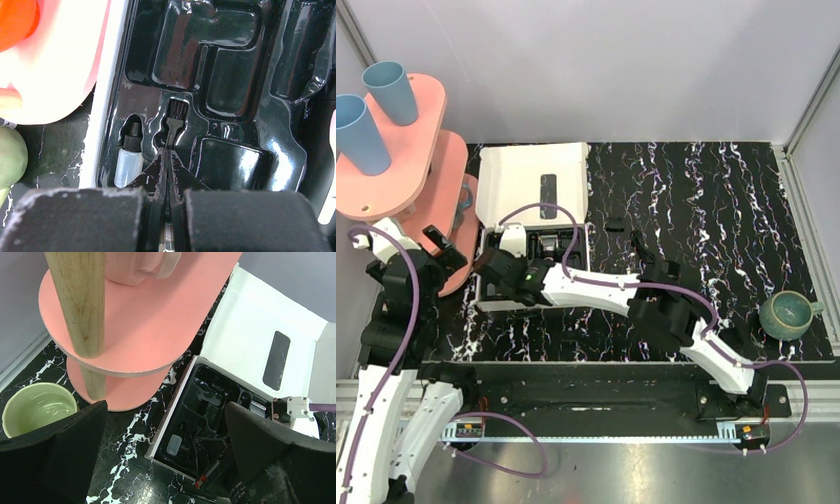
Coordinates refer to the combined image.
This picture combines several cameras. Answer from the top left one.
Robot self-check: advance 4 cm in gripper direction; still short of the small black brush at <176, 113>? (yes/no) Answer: no
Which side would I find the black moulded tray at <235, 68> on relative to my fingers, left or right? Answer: right
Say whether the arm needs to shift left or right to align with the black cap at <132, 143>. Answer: left
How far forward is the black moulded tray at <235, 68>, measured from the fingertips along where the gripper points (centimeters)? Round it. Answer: approx. 6 cm
